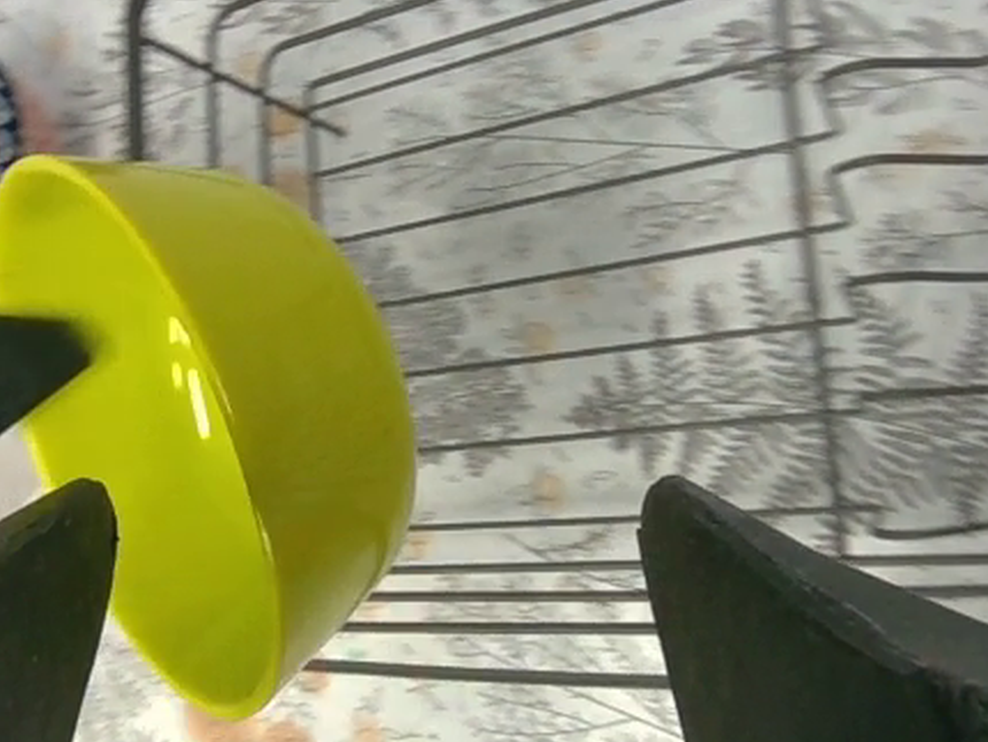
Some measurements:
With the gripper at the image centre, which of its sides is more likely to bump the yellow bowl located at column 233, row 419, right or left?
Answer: left
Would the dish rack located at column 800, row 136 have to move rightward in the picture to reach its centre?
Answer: no
